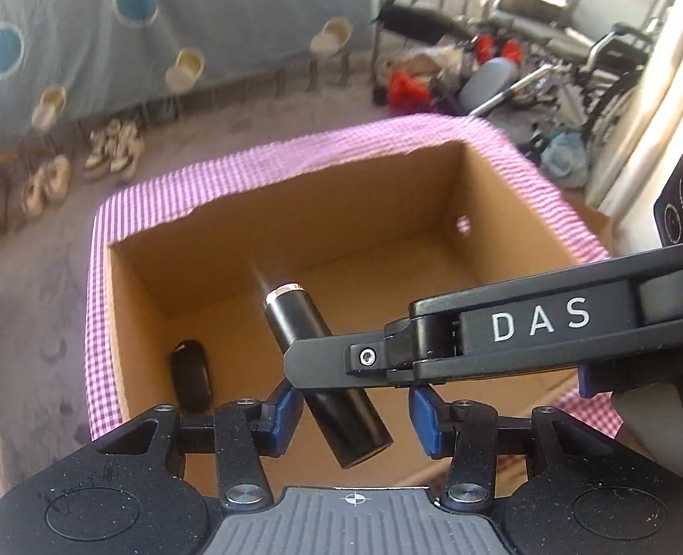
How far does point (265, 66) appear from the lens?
4.110 feet

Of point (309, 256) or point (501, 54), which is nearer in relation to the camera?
point (309, 256)

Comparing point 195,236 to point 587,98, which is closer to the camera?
point 195,236

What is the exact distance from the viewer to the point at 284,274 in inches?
12.64

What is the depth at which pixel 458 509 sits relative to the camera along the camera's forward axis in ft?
0.183

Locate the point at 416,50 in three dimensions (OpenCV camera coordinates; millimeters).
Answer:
(288, -918, 1296)

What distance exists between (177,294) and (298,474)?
16.7cm

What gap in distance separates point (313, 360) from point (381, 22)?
1.129 metres

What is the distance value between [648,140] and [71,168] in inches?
78.11

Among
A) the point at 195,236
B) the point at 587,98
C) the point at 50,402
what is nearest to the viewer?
the point at 195,236

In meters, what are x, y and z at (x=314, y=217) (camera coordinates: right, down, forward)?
(-0.020, -0.046, 0.286)

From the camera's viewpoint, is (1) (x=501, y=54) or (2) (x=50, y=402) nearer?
(2) (x=50, y=402)

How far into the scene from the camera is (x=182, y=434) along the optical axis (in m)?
0.088

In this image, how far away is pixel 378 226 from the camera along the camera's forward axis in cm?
32.1

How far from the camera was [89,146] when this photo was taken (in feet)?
3.739

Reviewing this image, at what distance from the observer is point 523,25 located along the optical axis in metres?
0.916

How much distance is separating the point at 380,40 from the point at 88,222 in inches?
51.50

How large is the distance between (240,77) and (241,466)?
1472mm

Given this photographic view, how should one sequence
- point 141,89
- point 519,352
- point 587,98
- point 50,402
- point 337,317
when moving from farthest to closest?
point 141,89 → point 587,98 → point 50,402 → point 337,317 → point 519,352

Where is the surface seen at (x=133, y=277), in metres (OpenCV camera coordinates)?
(-0.150, -0.002, 0.242)

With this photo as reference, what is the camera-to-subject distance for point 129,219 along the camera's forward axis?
370 mm

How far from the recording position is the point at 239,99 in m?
1.375

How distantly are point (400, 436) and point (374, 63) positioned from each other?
158.0cm
